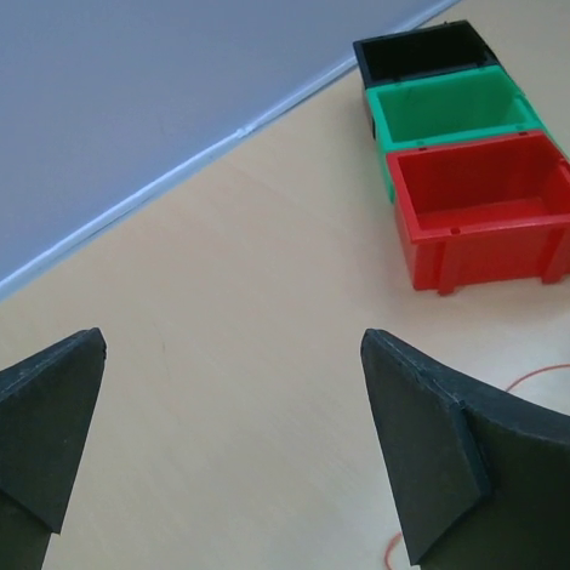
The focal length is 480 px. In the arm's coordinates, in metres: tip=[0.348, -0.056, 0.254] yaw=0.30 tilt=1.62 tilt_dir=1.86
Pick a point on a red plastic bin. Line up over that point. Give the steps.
Red plastic bin: pixel (494, 209)
Going straight down, the gripper lands at: (322, 539)
Error right in the image ~ 0.207 m
Error up in the image ~ 0.289 m
Image right, in the arm's axes = (cos(yaw), sin(yaw)) = (cos(0.30), sin(0.30)) = (0.955, 0.296)
Image up, in the arm's axes = (-sin(yaw), cos(yaw)) = (-0.296, 0.955)
Move = error right * image right + error up * image up = 0.207 * (0.955, 0.296) + 0.289 * (-0.296, 0.955) = (0.112, 0.337) m
Target = tip + move = (0.348, -0.056) + (0.112, 0.337) = (0.460, 0.281) m
Distance to move = sqrt(0.112**2 + 0.337**2) = 0.355 m
Lined up before the move (within 0.02 m)? 0.355 >= 0.02, so no
